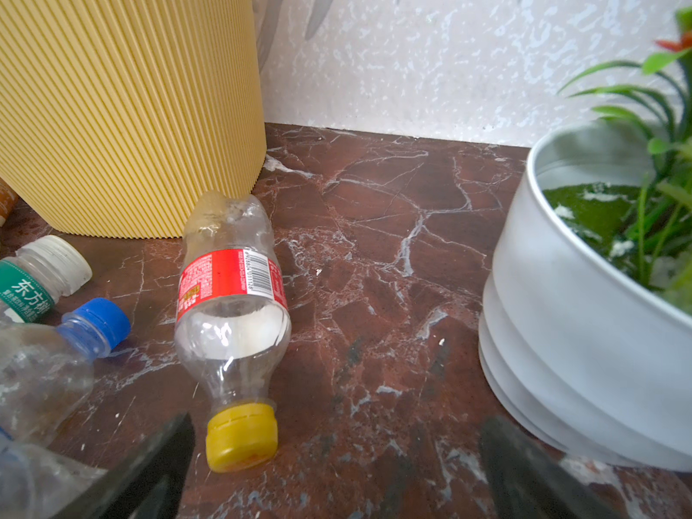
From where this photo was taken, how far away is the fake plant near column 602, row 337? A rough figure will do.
9 centimetres

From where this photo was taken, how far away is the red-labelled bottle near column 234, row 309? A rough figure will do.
14 centimetres

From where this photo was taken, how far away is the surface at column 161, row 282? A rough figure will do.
22 centimetres

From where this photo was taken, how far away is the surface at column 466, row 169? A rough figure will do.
33 centimetres

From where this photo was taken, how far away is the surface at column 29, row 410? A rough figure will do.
12 centimetres

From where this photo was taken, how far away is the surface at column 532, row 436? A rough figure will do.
16 centimetres

